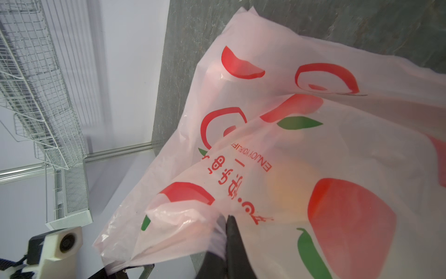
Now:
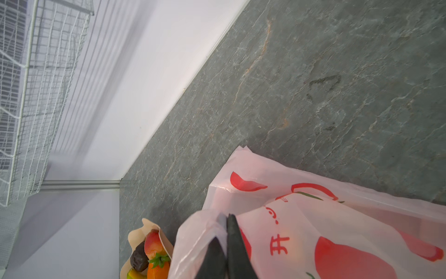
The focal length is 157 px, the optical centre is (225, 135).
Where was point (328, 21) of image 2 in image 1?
out of view
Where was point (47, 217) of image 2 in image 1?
[107, 178]
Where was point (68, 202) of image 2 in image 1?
[118, 166]
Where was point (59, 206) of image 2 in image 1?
[112, 169]
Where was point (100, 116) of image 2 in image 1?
[104, 79]
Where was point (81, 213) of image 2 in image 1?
[130, 172]
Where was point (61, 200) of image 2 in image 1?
[112, 165]
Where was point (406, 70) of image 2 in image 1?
out of view
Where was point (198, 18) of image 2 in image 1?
out of view
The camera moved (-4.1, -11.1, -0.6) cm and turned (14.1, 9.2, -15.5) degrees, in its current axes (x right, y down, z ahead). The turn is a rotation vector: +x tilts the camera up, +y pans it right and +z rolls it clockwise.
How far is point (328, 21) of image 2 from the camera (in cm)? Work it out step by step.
In image 1: out of view, so can't triangulate
Estimated depth ≈ 25.1 cm
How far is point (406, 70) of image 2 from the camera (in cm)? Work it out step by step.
In image 1: out of view, so can't triangulate
Estimated depth ≈ 18.2 cm
